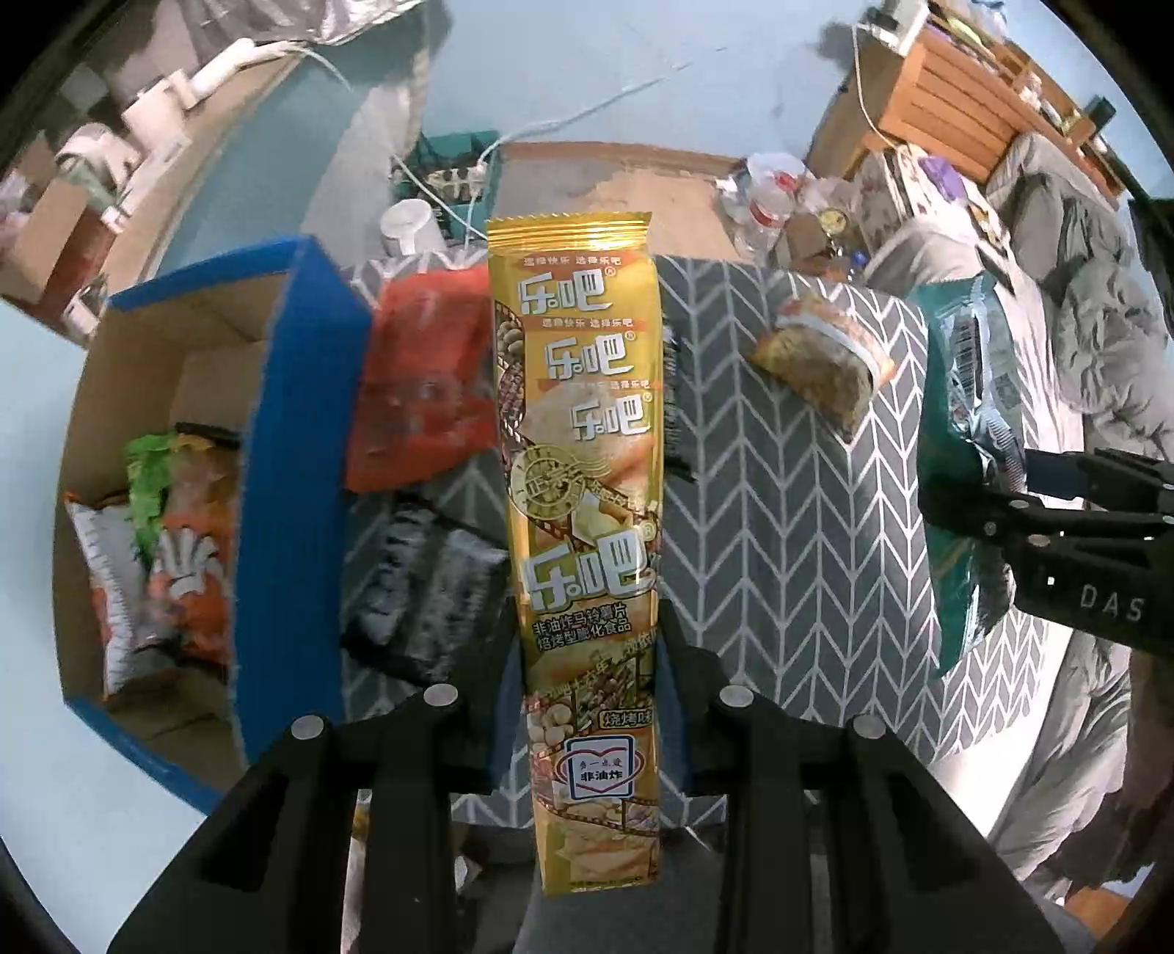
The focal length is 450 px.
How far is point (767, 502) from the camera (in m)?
0.263
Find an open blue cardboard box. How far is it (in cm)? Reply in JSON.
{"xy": [294, 470], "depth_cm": 18.6}
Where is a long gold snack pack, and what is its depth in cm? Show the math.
Pixel: (580, 456)
Endpoints: (512, 556), (659, 549)
Size in the image = sqrt((659 - 512)**2 + (556 - 549)**2) = 147 px
Physical size ~ 3.2 cm
Depth = focal length * physical size / size in the image = 450 * 3.2 / 147 = 9.8 cm
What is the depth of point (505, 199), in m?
1.082
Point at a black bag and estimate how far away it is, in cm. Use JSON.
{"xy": [426, 588], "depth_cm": 22.2}
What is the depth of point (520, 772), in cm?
23.5
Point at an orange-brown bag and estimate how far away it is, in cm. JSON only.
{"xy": [822, 360], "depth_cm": 23.9}
